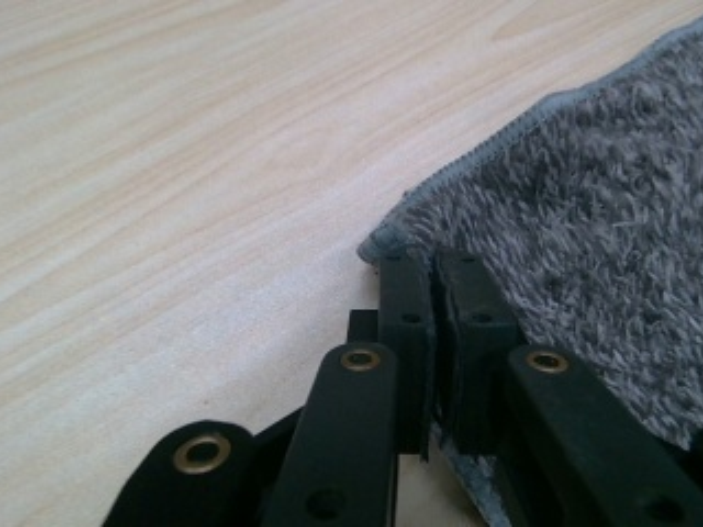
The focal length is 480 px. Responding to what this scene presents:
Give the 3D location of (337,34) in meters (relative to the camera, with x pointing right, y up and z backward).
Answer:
(-0.004, 0.075, -0.156)

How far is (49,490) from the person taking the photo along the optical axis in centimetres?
10.7

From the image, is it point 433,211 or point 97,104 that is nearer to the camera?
point 433,211

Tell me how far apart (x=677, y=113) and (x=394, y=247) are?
0.305ft

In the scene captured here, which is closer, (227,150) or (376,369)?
(376,369)

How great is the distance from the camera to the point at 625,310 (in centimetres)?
9.4

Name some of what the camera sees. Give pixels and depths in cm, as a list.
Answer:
- cloth [666, 220]: 10.4 cm

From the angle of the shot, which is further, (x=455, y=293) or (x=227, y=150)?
(x=227, y=150)

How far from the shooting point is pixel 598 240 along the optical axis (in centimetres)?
10.2

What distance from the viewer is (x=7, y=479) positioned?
0.356ft

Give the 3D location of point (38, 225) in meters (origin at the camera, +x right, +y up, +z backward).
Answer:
(-0.084, 0.010, -0.133)

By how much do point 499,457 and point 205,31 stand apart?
153mm

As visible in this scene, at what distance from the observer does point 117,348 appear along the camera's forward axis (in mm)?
119

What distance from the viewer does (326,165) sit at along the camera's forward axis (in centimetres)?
13.6

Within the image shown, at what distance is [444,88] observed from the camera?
14.5 cm

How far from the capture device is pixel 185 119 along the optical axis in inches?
5.70

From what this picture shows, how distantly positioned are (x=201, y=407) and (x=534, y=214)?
0.294ft

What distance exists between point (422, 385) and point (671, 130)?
0.10m
